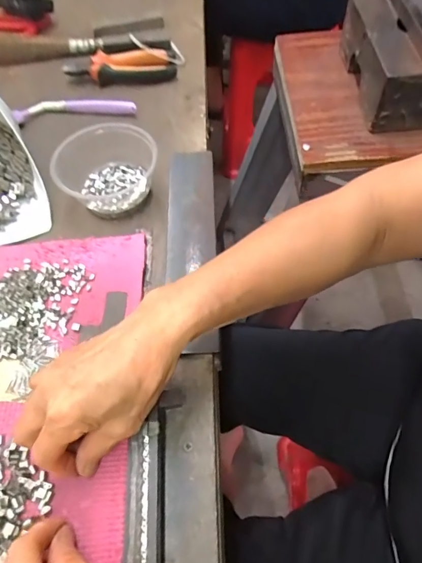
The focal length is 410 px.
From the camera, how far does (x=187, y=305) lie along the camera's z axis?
0.275 metres

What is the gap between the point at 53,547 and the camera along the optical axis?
0.847 feet

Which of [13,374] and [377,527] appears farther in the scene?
[377,527]

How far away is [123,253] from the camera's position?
0.401 metres

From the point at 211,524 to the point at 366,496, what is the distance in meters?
0.243

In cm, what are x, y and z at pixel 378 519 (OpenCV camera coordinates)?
(17.4, 24.6, 42.2)

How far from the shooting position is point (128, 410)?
0.260 meters

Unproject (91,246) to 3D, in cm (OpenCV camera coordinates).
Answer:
(-12.0, -3.5, 40.8)

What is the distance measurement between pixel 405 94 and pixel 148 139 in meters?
0.314

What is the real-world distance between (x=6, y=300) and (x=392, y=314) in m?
1.003

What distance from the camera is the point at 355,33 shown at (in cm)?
55.7

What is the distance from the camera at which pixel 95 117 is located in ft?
1.723

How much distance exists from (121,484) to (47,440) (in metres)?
0.077

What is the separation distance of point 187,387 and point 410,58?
0.443m

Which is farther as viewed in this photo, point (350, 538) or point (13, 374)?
point (350, 538)

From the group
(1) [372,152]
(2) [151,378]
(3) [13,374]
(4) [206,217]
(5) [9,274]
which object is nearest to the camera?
(2) [151,378]

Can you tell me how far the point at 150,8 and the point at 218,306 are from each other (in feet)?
1.909

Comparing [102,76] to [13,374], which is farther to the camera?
[102,76]

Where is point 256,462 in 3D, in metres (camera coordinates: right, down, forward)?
(0.108, 0.430, 0.966)

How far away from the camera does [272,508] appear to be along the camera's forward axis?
910 mm

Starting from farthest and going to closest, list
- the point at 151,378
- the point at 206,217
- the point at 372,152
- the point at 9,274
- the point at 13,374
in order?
1. the point at 372,152
2. the point at 206,217
3. the point at 9,274
4. the point at 13,374
5. the point at 151,378

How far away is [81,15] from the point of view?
664 mm

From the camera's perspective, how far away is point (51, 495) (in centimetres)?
29.2
